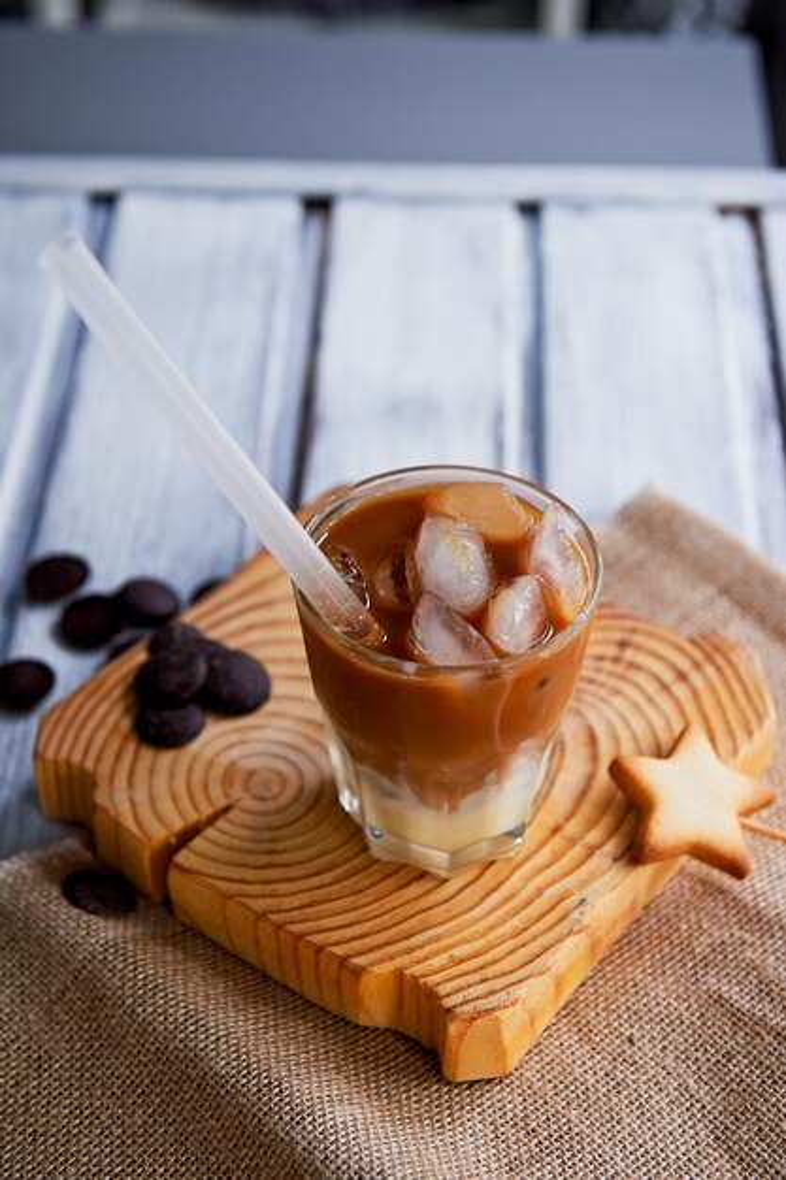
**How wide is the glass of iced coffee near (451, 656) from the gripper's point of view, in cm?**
7.6 centimeters

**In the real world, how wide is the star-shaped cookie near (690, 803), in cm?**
4.7 centimeters

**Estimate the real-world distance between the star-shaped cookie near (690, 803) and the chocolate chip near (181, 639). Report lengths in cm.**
16.5 centimeters

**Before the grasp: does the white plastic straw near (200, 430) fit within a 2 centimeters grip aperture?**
yep

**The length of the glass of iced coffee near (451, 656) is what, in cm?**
11.0 centimeters

